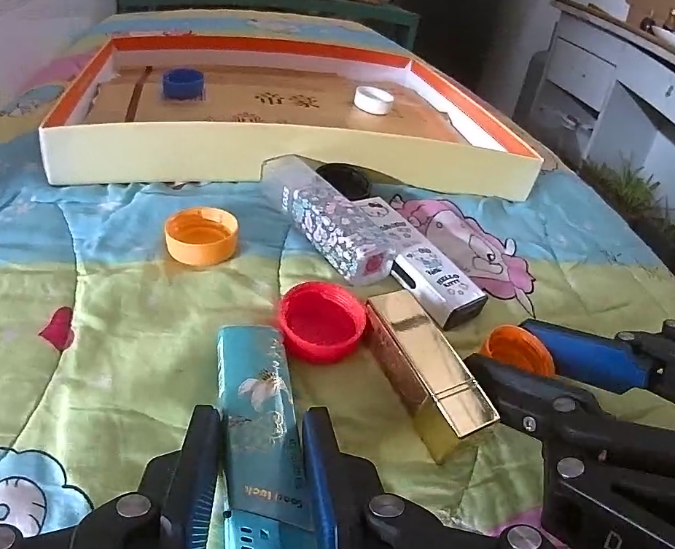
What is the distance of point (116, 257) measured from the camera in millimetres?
171

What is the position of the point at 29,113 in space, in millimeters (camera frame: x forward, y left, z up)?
(263, 223, 126)

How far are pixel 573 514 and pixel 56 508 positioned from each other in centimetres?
13.0

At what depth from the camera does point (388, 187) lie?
255 mm

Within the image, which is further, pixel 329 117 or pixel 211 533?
pixel 329 117

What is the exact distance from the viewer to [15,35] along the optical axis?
291 mm

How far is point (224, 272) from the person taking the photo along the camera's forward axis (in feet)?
0.58

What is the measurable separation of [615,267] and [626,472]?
22.4cm

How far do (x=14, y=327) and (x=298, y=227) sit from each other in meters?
0.13

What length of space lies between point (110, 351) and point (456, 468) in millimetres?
121

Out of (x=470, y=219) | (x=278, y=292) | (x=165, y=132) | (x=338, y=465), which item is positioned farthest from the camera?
(x=470, y=219)

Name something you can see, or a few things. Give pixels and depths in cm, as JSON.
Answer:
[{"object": "shallow yellow tray", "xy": [200, 153], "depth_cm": 21.6}, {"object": "teal box", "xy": [253, 378], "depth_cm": 13.0}]

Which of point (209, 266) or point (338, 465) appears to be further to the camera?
point (209, 266)

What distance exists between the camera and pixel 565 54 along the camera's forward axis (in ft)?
4.38

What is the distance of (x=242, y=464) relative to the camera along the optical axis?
109 mm

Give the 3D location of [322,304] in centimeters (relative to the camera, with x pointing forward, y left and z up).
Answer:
(16.4, 0.5, -1.1)

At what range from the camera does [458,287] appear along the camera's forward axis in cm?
18.7

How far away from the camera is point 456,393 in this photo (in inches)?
5.38
